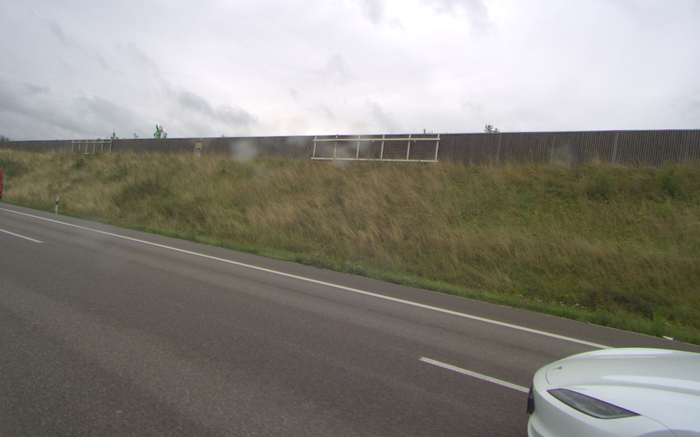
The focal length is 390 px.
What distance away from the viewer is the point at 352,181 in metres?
24.9

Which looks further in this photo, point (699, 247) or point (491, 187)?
point (491, 187)

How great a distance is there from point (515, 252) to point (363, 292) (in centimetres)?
874

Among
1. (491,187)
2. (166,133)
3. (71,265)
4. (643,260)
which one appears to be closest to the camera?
(71,265)

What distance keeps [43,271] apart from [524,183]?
65.4 feet

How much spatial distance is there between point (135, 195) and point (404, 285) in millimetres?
26818

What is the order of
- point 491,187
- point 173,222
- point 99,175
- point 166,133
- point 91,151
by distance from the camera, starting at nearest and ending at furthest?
point 491,187 → point 173,222 → point 99,175 → point 166,133 → point 91,151

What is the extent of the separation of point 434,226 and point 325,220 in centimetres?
608

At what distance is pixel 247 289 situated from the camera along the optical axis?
26.9 ft

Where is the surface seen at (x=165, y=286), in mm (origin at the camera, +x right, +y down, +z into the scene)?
(-3537, 1256, 7432)

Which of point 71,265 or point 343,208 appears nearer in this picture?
point 71,265

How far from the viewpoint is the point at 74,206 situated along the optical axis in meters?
32.4

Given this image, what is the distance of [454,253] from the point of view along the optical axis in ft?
54.7

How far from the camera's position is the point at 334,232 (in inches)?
791

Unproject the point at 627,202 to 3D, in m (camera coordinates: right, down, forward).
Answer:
(12.42, -0.69, 17.12)

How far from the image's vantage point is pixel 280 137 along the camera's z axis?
110 feet

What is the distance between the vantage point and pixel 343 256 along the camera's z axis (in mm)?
18278

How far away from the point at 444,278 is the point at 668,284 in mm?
7421

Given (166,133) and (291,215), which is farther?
(166,133)

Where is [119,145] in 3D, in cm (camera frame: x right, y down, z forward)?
(-2796, -848, 4773)

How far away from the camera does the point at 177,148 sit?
136 feet

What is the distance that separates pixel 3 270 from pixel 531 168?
21496 mm

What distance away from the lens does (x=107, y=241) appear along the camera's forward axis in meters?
13.6
